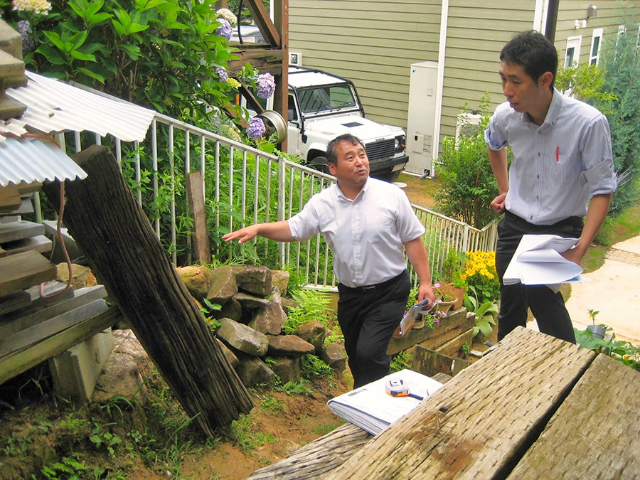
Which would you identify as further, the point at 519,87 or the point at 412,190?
the point at 412,190

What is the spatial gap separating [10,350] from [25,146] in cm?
100

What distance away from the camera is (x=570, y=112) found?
324 centimetres

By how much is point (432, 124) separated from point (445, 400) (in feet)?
41.3

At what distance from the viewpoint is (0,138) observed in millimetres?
1803

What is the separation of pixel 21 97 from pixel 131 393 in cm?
151

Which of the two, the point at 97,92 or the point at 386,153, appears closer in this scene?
the point at 97,92

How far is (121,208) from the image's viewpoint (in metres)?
2.59

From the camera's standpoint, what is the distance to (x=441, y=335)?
235 inches

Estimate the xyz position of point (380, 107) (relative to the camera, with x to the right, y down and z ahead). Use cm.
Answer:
(138, -302, 1500)

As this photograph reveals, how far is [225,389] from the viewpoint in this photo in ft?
10.1

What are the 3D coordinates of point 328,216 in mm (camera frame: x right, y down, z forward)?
(50, -131, 3682)

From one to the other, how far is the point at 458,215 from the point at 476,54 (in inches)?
177

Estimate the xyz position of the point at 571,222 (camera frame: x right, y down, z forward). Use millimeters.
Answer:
(1302, -92, 3416)

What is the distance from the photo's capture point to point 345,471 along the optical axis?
119 centimetres

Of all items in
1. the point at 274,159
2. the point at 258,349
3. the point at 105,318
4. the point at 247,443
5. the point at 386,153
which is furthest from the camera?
the point at 386,153

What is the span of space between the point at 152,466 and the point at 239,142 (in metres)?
2.89

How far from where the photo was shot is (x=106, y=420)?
2.94 meters

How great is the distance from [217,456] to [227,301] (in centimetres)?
124

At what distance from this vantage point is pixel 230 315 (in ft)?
13.9

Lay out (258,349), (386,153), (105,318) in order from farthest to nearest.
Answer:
(386,153)
(258,349)
(105,318)

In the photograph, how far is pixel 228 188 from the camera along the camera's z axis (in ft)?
16.9

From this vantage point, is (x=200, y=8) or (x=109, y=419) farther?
(x=200, y=8)
